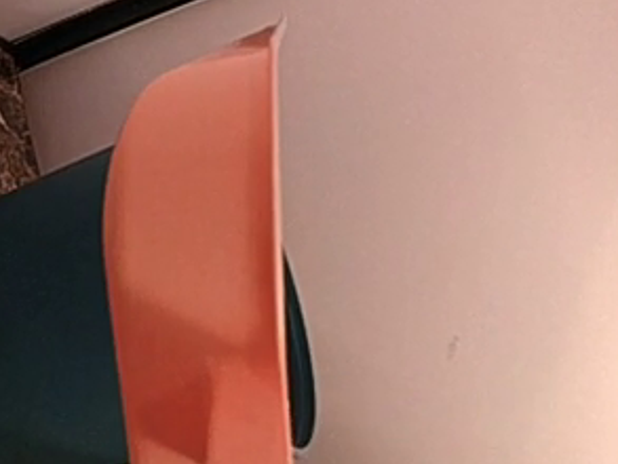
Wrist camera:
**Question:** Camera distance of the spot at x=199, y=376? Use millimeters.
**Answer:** Approx. 130 millimeters.

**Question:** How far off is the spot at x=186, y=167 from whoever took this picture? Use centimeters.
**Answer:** Approx. 12.8 centimeters.

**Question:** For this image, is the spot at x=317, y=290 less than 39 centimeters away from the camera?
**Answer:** No.

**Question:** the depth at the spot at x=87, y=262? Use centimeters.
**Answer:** Approx. 38.2 centimeters.

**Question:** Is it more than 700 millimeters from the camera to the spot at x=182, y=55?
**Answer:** Yes.

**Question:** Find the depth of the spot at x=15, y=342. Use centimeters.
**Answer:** Approx. 38.9 centimeters.

